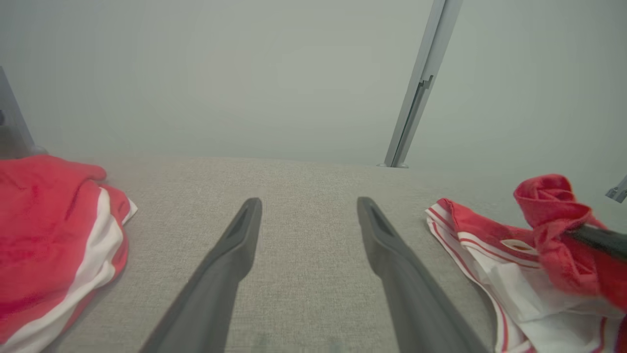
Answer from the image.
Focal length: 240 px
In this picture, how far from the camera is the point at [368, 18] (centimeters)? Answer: 54.0 centimeters
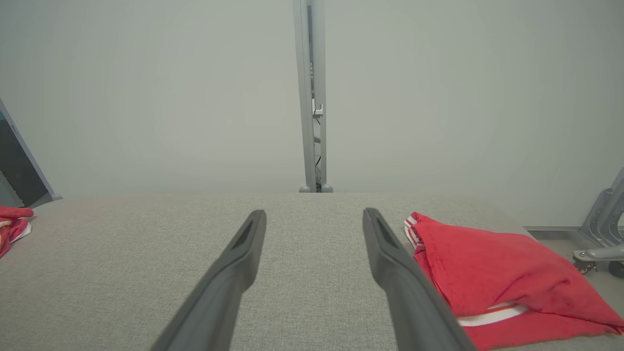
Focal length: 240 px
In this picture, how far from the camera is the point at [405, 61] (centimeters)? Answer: 63.4 centimeters
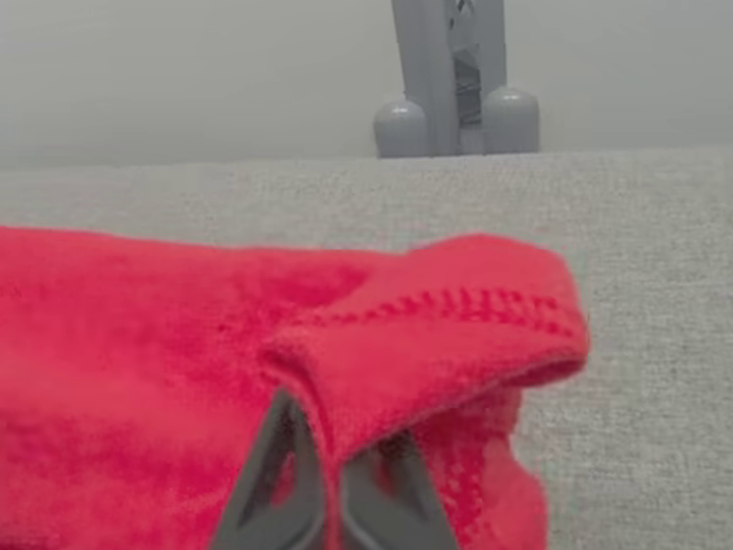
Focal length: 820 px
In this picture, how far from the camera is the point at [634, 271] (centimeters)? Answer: 24.7 centimeters
